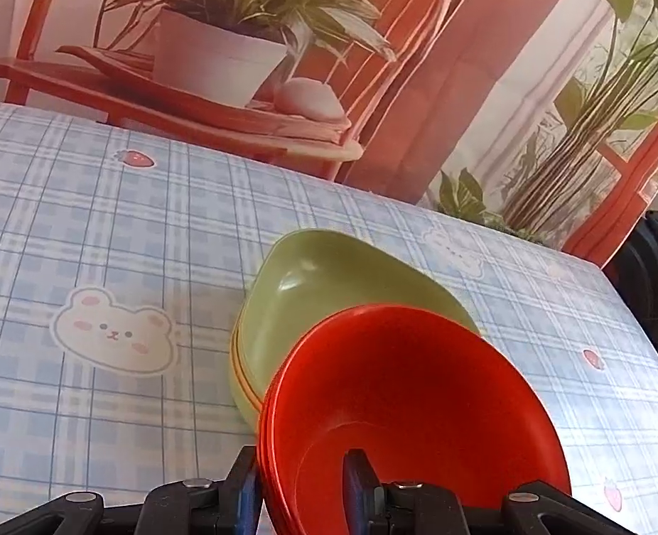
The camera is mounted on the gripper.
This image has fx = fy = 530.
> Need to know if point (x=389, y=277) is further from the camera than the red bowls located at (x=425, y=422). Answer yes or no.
Yes.
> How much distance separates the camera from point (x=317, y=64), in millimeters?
559 mm.
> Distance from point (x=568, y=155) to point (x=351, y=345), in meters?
0.664 m.
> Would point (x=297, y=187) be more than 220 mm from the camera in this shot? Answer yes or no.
Yes.
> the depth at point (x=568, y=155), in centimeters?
70.8 cm.
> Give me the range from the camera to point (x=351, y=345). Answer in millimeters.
173 mm.
